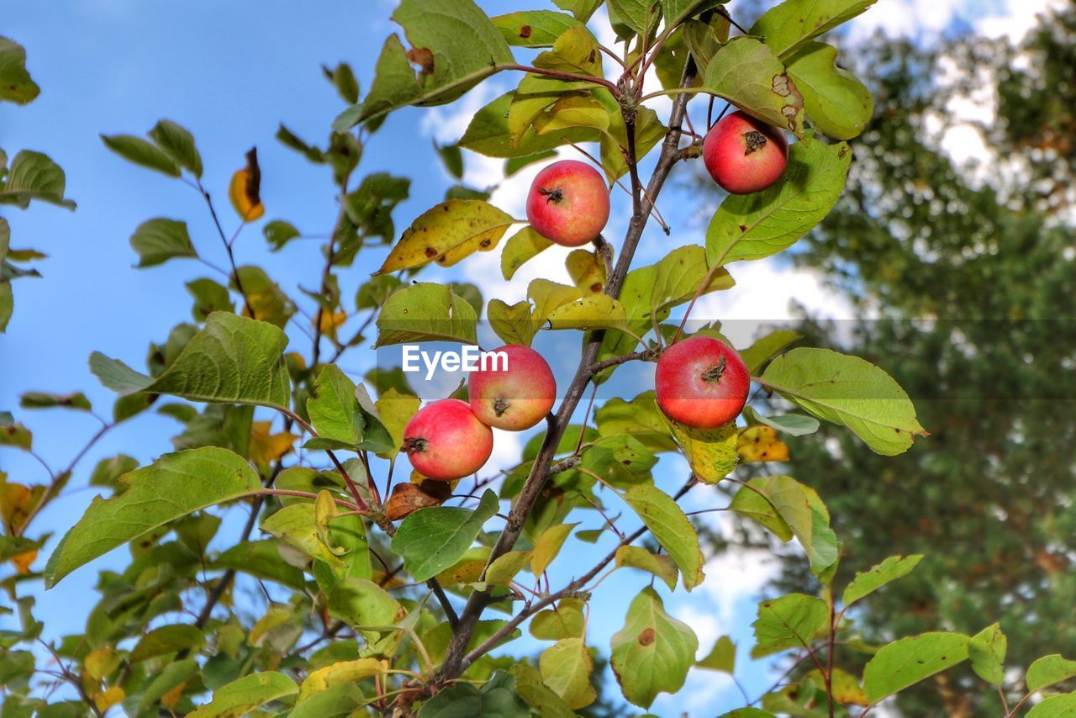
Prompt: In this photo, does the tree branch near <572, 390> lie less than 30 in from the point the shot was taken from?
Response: Yes.

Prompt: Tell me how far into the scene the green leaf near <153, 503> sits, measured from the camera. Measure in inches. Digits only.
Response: 17.6

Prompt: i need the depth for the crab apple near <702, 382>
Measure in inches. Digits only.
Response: 16.9

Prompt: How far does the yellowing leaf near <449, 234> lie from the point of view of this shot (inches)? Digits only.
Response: 19.2

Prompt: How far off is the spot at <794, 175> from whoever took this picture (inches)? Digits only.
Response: 18.4

